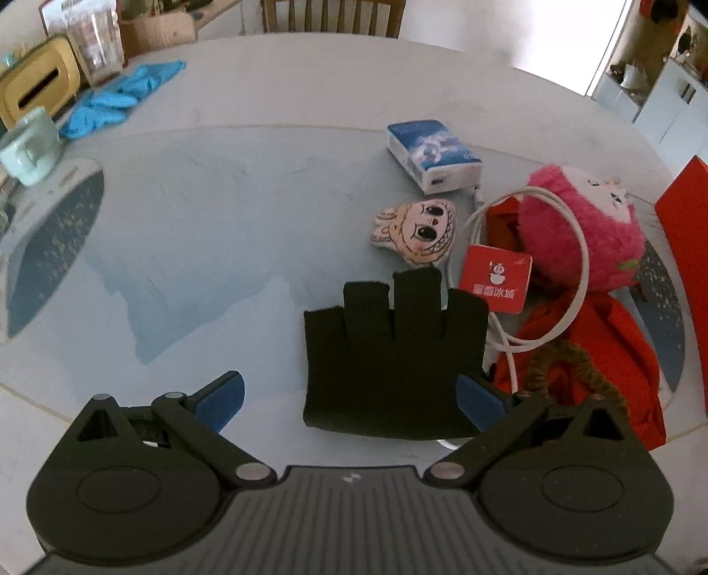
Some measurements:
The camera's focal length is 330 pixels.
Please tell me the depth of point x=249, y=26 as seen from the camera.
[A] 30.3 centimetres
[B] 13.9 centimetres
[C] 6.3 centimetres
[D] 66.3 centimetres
[D] 66.3 centimetres
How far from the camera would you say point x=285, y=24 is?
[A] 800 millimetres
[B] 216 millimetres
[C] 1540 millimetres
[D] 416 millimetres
[A] 800 millimetres
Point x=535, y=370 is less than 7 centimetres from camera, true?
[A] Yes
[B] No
[B] No
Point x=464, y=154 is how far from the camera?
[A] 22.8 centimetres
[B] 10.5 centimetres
[A] 22.8 centimetres
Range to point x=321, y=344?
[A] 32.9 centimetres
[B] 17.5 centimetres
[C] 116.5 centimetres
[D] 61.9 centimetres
[B] 17.5 centimetres
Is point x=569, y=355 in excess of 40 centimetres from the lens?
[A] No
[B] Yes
[A] No
